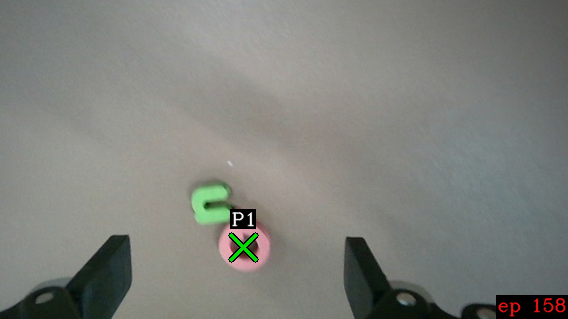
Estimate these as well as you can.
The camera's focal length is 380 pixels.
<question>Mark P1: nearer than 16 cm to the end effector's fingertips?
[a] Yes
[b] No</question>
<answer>a</answer>
